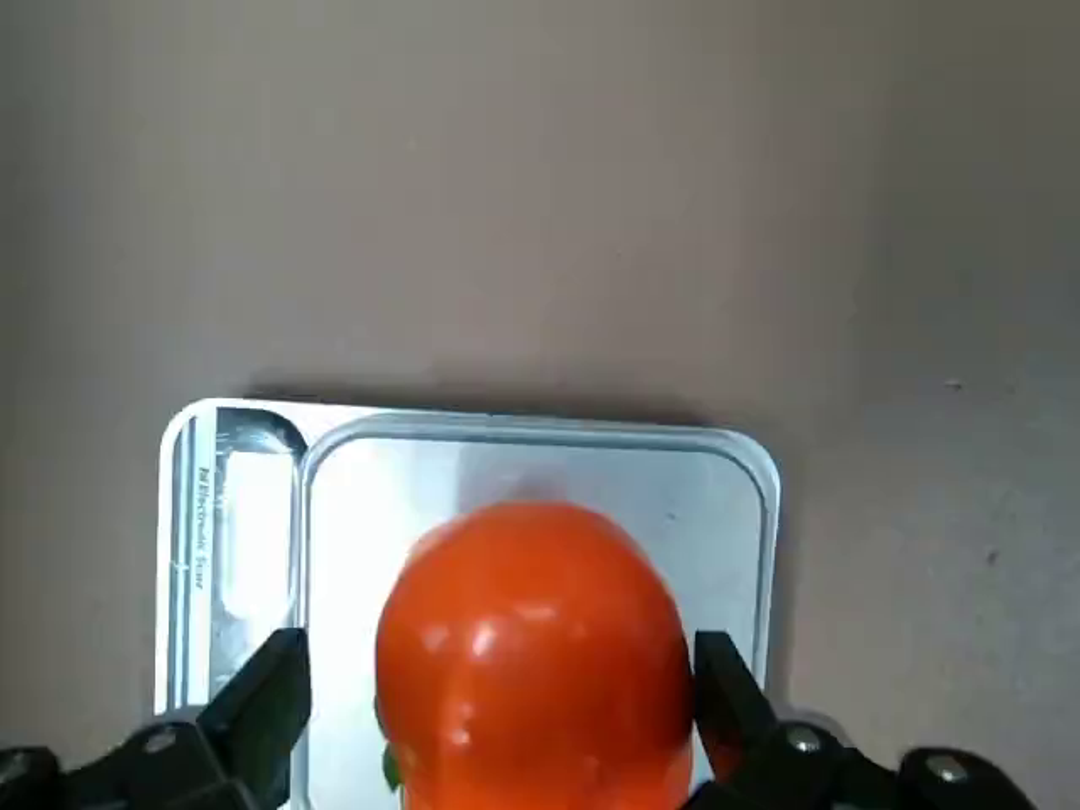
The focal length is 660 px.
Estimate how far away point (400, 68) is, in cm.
22.4
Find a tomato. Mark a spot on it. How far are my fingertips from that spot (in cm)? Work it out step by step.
Where the fingertips would meet: at (506, 636), depth ≈ 15.6 cm
Tomato: at (532, 648), depth ≈ 12.3 cm
Ahead = object depth - fingertip depth = 12.3 - 15.6 = -3.3 cm
Right of the fingertips ≈ 0.7 cm
Down from the fingertips ≈ -0.9 cm
Distance = sqrt(ahead^2 + right^2 + down^2) = sqrt((-3.3)^2 + 0.7^2 + (-0.9)^2) = 3.5 cm
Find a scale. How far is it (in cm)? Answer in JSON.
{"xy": [712, 507], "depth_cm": 20.5}
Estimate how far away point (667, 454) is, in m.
0.20
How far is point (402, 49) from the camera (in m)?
0.22
